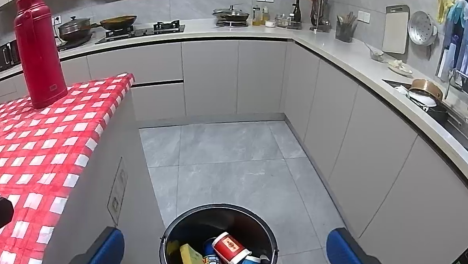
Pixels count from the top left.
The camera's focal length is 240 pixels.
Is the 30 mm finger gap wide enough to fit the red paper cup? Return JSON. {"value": false}
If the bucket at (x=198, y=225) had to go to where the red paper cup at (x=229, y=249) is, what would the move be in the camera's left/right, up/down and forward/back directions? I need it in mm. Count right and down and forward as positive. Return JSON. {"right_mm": 74, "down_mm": 50, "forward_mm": -38}
